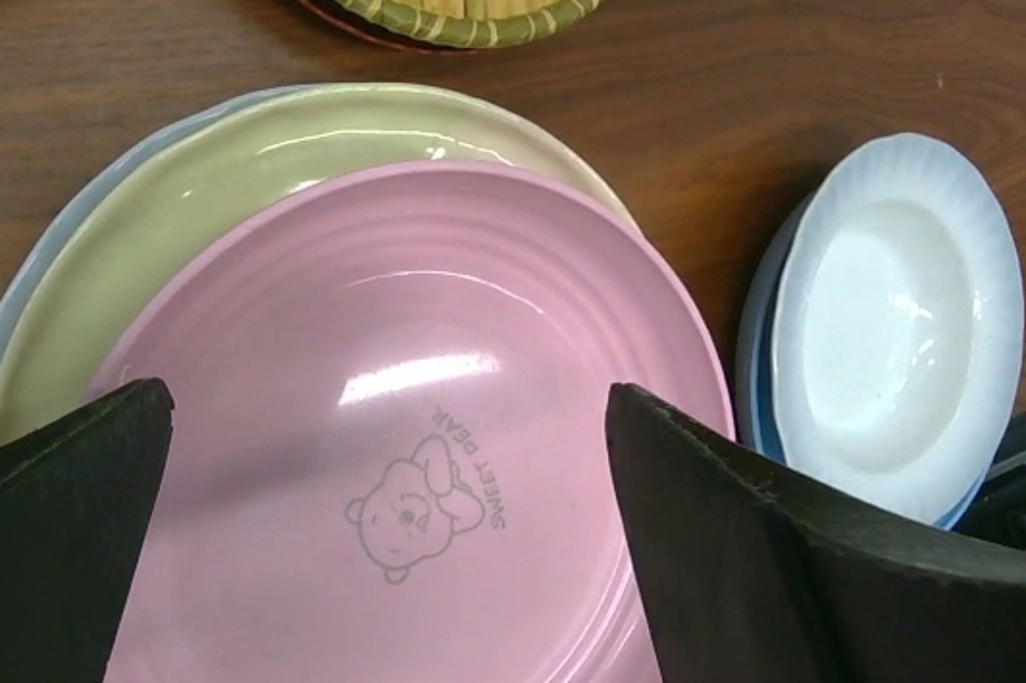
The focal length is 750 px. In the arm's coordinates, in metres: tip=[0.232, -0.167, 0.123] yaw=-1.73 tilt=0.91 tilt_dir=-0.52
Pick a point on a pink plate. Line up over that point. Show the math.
Pink plate: pixel (387, 541)
Where the gripper would land: (308, 364)
Offset right in the image: about 0.024 m
Offset up in the image: about -0.052 m
Image right, in the arm's axes = (cos(yaw), sin(yaw)) = (cos(-1.73), sin(-1.73)) = (-0.159, -0.987)
Image up, in the arm's axes = (-sin(yaw), cos(yaw)) = (0.987, -0.159)
Move = offset right * image right + offset up * image up = 0.024 * (-0.159, -0.987) + (-0.052) * (0.987, -0.159) = (-0.055, -0.015) m
Target = tip + move = (0.232, -0.167) + (-0.055, -0.015) = (0.177, -0.182) m
Length of the move = sqrt((-0.055)^2 + (-0.015)^2) = 0.057 m
Lined up to begin with (within 0.02 m)? 0.057 >= 0.02, so no
